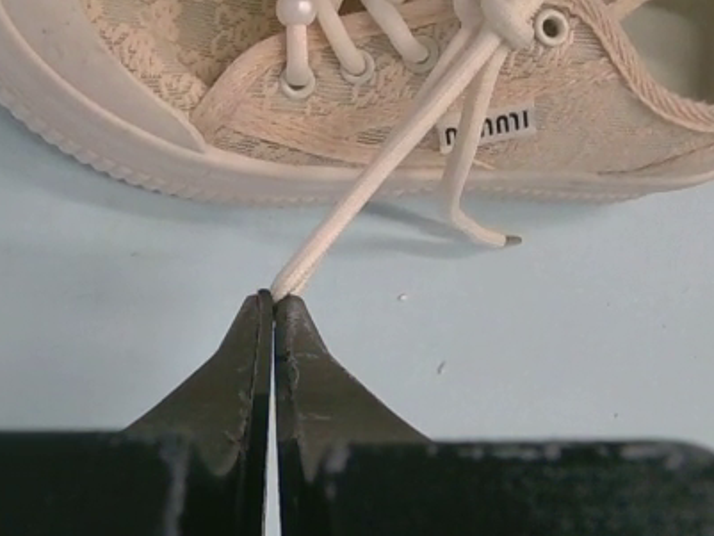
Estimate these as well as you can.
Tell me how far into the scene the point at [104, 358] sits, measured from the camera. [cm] 21 cm
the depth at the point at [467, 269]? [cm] 25 cm
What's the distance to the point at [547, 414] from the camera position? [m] 0.27 m
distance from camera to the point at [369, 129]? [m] 0.18 m
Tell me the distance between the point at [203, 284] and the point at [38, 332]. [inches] 2 in
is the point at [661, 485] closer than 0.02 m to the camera No
